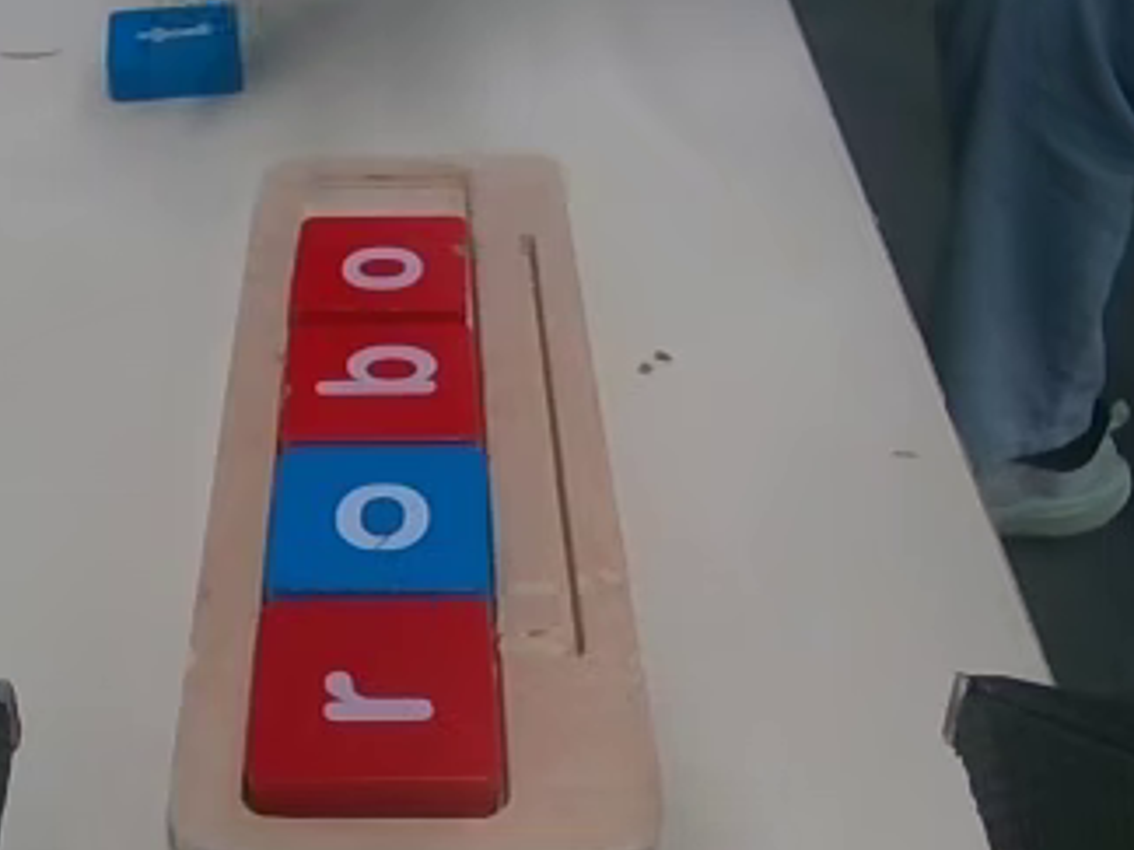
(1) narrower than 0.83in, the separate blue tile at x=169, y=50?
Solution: no
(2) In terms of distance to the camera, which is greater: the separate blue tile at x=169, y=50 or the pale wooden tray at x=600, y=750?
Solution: separate blue tile
